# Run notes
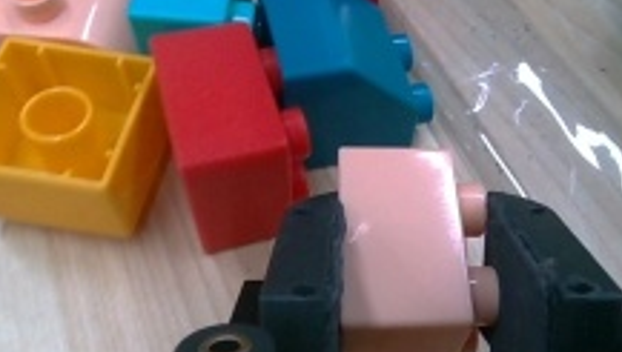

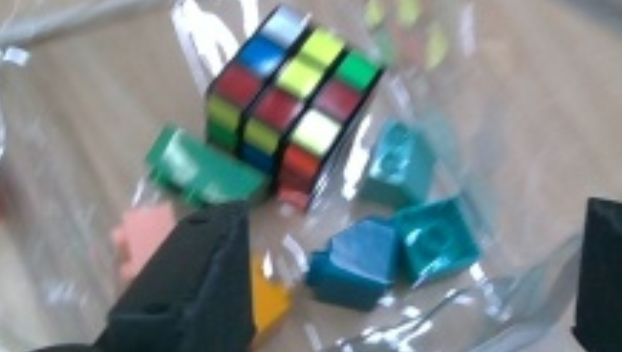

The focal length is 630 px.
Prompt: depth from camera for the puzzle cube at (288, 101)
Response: 25.5 centimetres.

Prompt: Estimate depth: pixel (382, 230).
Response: 26.7 centimetres.

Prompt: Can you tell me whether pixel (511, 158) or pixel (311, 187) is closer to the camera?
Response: Pixel (311, 187).

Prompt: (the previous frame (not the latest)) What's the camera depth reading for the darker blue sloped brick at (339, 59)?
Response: 11.7 centimetres.

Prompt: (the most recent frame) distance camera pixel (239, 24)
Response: 33.9 centimetres.

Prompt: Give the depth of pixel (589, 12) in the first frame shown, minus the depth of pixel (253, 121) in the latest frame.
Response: -8.1 centimetres.

